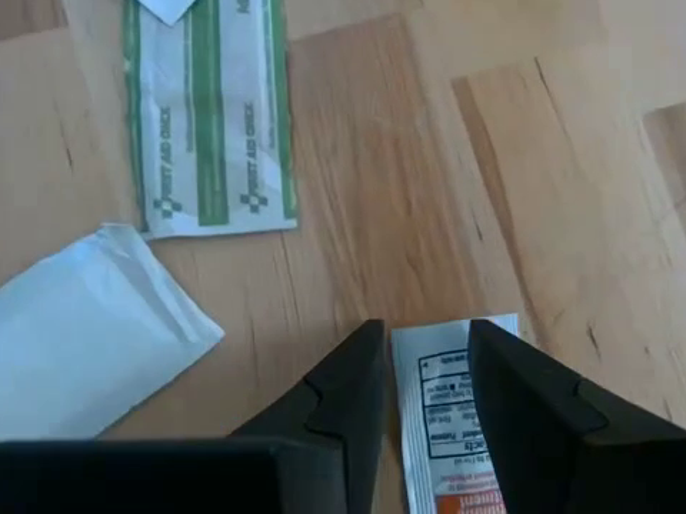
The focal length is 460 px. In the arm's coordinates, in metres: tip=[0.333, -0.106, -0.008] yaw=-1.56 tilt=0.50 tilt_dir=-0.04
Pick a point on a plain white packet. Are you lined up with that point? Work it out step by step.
Plain white packet: at (89, 330)
Spot straight below the gripper: (430, 334)
Error right in the image ≈ -0.080 m
Error up in the image ≈ 0.001 m
Image right, in the arm's axes = (cos(yaw), sin(yaw)) = (cos(-1.56), sin(-1.56)) = (0.011, -1.000)
Image up, in the arm's axes = (-sin(yaw), cos(yaw)) = (1.000, 0.011)
Move = error right × image right + error up × image up = -0.080 × (0.011, -1.000) + 0.001 × (1.000, 0.011) = (0.000, 0.080) m
New position = tip + move = (0.333, -0.106) + (0.000, 0.080) = (0.333, -0.026) m
Distance to move = √(0.000² + 0.080²) = 0.080 m
Lined up (within 0.02 m)? 0.080 ≥ 0.02, so no
